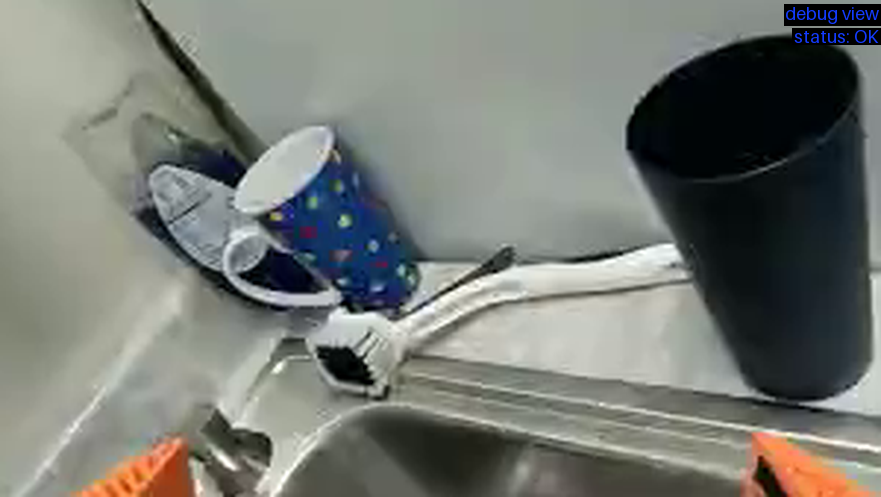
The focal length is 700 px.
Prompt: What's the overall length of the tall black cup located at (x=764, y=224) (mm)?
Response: 176

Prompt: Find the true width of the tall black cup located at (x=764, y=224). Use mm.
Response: 80

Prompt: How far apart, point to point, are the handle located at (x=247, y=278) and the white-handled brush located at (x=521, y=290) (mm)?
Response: 212

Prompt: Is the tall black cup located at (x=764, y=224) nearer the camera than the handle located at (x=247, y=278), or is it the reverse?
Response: tall black cup

